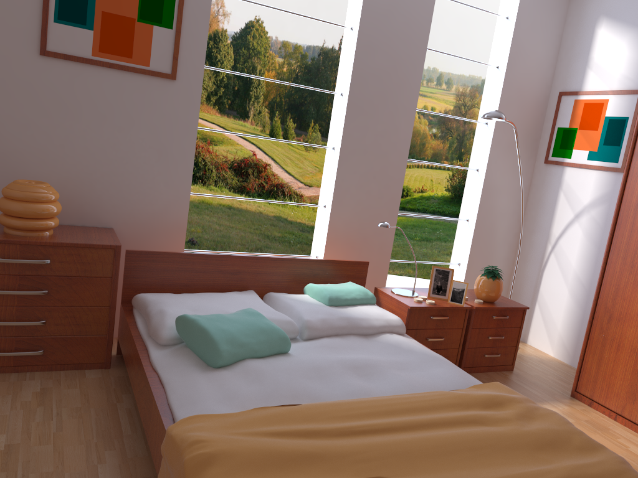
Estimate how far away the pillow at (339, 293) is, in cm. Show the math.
Edges: (305, 294), (370, 291)
Physical size ≈ 36.3 cm
Apparent size = sqrt((370 - 305)^2 + (294 - 291)^2) = 65 px
Focal length ≈ 550 px
Distance = focal length * physical size / apparent size = 550 * 36.3 / 65 = 307.2 cm
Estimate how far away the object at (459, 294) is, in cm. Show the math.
Edges: (460, 281), (455, 304)
Physical size ≈ 13.7 cm
Apparent size = sqrt((460 - 455)^2 + (304 - 281)^2) = 24 px
Distance = focal length * physical size / apparent size = 550 * 13.7 / 24 = 314.0 cm
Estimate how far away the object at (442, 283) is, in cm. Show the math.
Edges: (443, 267), (438, 299)
Physical size ≈ 19.4 cm
Apparent size = sqrt((443 - 438)^2 + (299 - 267)^2) = 32 px
Distance = focal length * physical size / apparent size = 550 * 19.4 / 32 = 333.4 cm
